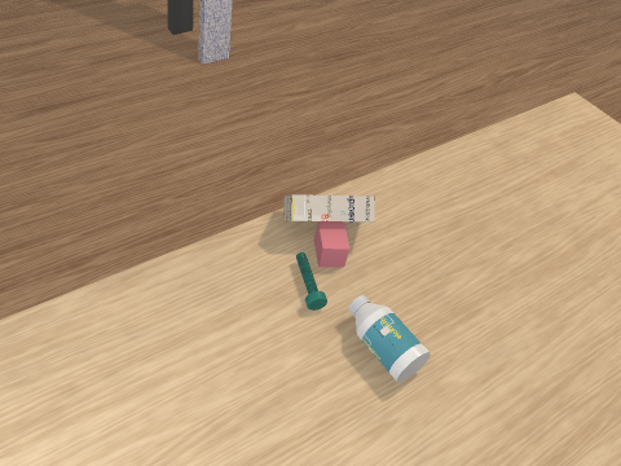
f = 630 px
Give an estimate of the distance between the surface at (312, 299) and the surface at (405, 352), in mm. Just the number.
151

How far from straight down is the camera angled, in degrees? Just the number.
43

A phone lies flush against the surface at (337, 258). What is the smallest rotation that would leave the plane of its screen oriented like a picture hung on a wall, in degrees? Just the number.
0

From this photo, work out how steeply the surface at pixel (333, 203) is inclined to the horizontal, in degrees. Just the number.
43

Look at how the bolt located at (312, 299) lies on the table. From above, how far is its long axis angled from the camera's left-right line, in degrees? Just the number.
74

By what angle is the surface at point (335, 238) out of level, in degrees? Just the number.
0

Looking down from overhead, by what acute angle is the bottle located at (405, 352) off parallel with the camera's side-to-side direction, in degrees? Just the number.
54

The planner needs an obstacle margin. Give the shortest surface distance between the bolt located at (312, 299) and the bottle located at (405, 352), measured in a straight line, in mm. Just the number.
32

